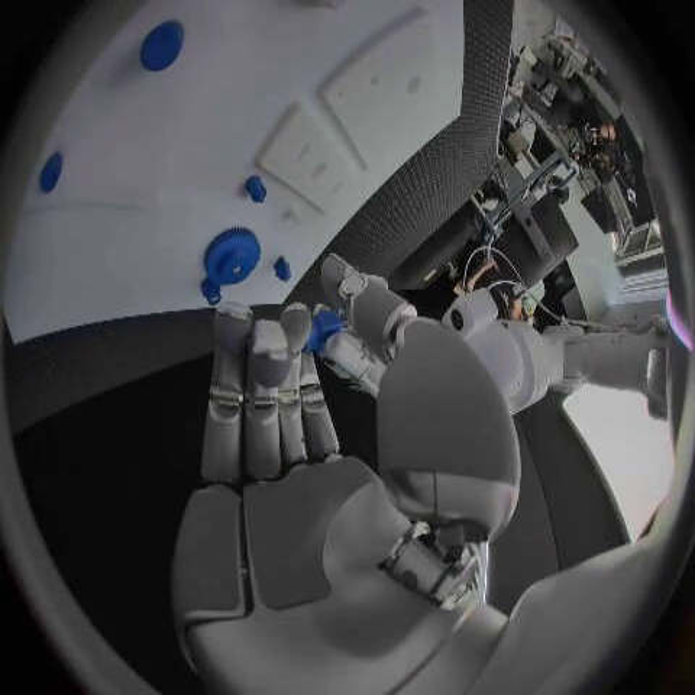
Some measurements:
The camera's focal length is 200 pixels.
Give me the direct distance from the spot at [190, 193] to the spot at [453, 178]. Use centimeters. Number only. -> 46.2
Give me the direct distance from the spot at [371, 210] to the spot at [423, 138]. Use centimeters. Number only. -> 12.0
Give me the direct distance from the spot at [196, 285] to the spot at [319, 174]. Use centimeters. Number only. -> 16.0
